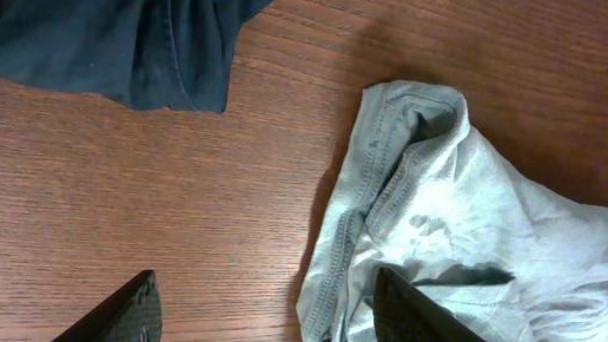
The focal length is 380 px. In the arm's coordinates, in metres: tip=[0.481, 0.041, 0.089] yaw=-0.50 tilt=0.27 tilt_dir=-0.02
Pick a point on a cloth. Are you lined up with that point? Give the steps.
Cloth: pixel (526, 258)
Spot straight below the gripper: (219, 159)
Error right in the picture: about 0.172 m
Error up in the picture: about -0.064 m
Picture right, in the arm's axes = (cos(yaw), sin(yaw)) = (cos(-0.50), sin(-0.50)) = (0.878, -0.479)
Picture up, in the arm's axes = (-sin(yaw), cos(yaw)) = (0.479, 0.878)
Move = error right * picture right + error up * picture up = 0.172 * (0.878, -0.479) + (-0.064) * (0.479, 0.878) = (0.120, -0.139) m
Target = tip + move = (0.481, 0.041) + (0.120, -0.139) = (0.601, -0.098) m
Distance to move = sqrt(0.120^2 + (-0.139)^2) = 0.184 m
Lined up (within 0.02 m)? 0.184 >= 0.02, so no
